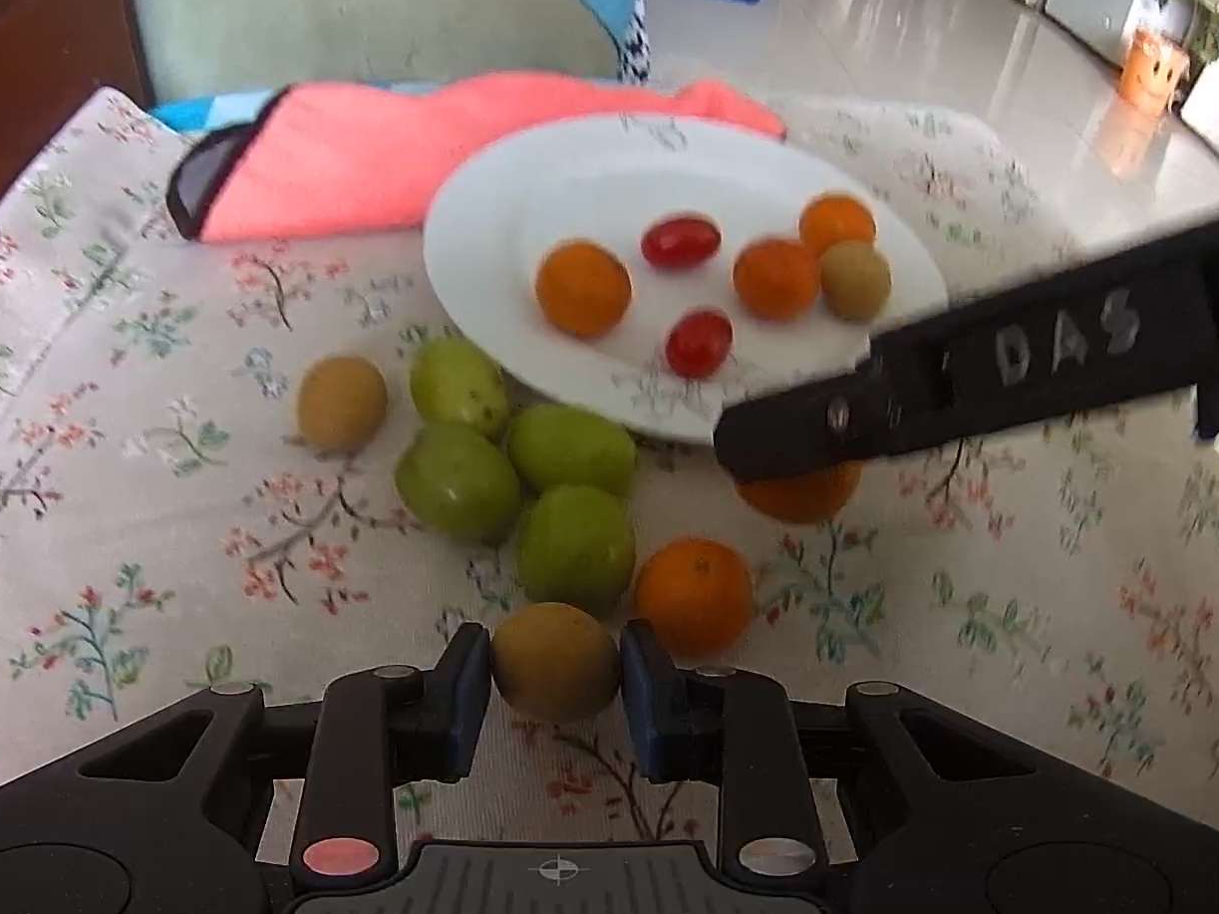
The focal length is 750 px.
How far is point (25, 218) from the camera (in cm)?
25.8
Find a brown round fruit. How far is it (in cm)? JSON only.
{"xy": [856, 277], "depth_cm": 25.2}
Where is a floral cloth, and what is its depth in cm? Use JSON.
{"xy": [75, 520], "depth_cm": 20.0}
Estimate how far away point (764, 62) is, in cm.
126.7
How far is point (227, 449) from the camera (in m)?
0.22
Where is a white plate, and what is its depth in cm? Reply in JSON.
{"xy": [601, 178], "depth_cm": 31.2}
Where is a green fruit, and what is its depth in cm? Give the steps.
Pixel: (557, 444)
Endpoints: (507, 444), (636, 453)
Size in the image = sqrt((636 - 507)**2 + (453 - 444)**2) = 129 px
Actual size ~ 3.5 cm
Depth = focal length * actual size / size in the image = 750 * 3.5 / 129 = 20.3 cm
